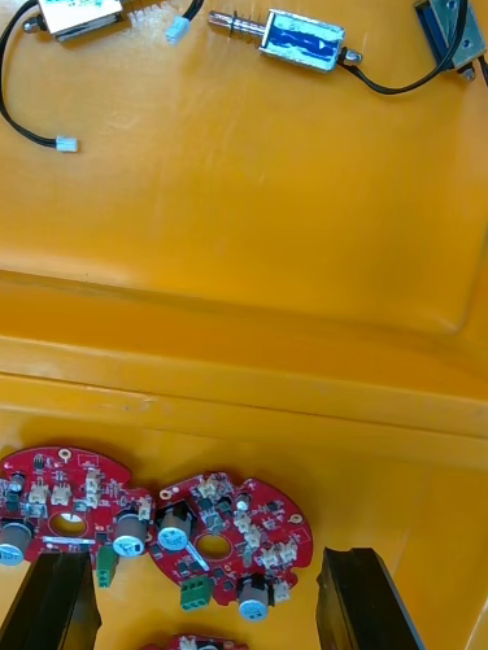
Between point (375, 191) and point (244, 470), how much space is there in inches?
6.02

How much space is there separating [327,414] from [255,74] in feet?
0.46

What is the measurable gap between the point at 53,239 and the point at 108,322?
0.06 metres

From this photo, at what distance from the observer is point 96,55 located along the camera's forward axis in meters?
0.20

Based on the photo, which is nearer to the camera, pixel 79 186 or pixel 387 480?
pixel 79 186

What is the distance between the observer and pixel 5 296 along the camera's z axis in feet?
0.67

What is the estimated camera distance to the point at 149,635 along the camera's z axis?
30.5 cm

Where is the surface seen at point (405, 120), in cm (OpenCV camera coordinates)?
(6.9, -8.8, 22.3)

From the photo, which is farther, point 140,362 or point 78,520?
point 78,520

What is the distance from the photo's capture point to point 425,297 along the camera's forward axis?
0.25m

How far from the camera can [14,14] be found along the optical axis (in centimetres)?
19.6

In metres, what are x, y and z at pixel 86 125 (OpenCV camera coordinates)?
(-0.067, -0.085, 0.212)

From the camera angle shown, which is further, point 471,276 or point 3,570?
point 3,570

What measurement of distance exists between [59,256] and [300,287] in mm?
113

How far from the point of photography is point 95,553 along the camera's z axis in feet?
0.91

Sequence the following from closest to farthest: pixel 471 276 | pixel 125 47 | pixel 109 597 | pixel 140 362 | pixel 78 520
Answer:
pixel 140 362 → pixel 125 47 → pixel 471 276 → pixel 78 520 → pixel 109 597

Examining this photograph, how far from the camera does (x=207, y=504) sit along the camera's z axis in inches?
10.40

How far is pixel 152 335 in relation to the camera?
195 millimetres

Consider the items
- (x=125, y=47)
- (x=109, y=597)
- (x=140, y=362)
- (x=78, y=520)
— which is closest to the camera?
(x=140, y=362)

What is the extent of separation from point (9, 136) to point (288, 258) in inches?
5.24

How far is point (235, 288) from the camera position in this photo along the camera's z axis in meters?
0.24

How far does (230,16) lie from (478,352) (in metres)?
0.18

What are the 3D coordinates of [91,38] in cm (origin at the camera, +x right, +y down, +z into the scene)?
(-6.2, -11.6, 20.2)
